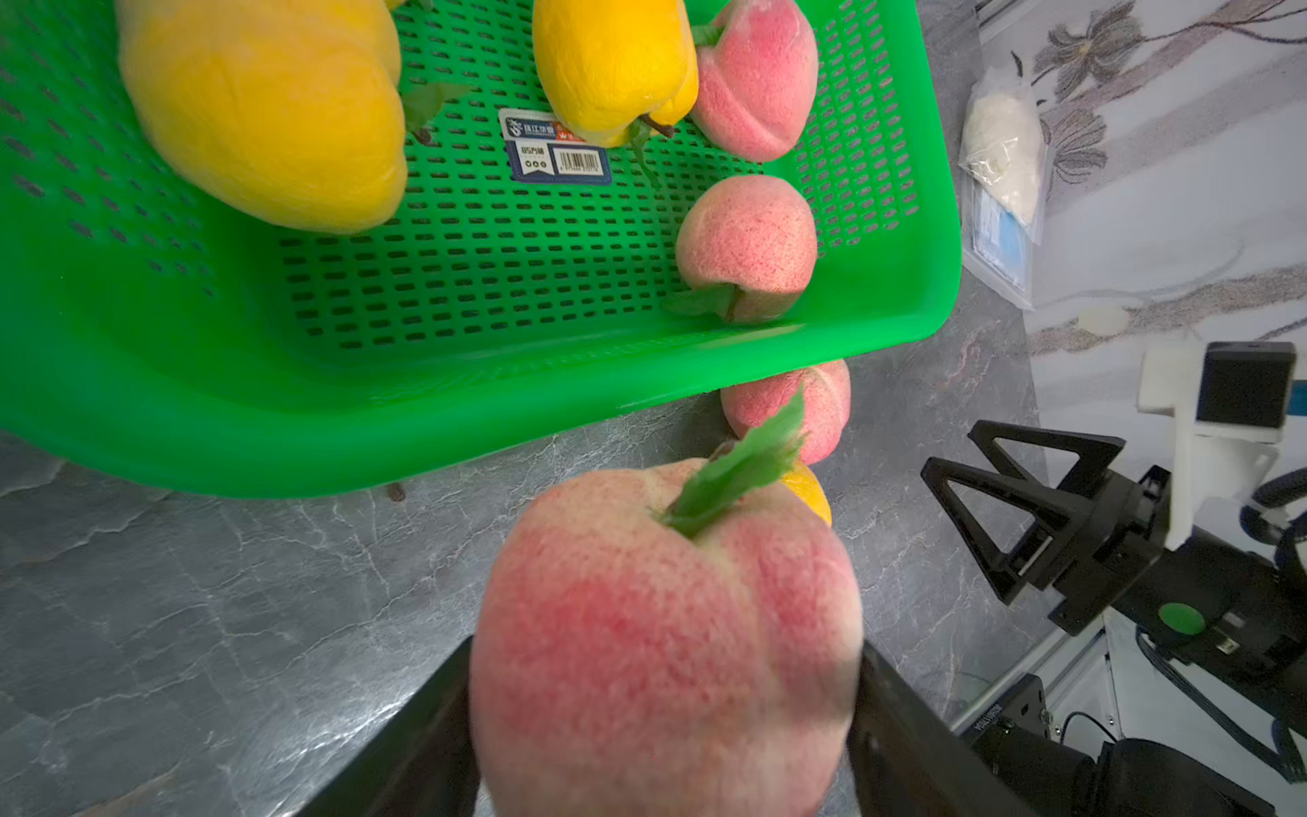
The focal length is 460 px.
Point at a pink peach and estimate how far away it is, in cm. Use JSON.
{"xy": [657, 636], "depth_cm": 6.9}
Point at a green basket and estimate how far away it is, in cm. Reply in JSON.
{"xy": [496, 418], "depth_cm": 11.9}
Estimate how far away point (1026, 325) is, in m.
0.604
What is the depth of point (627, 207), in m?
0.255
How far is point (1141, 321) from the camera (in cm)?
52.7
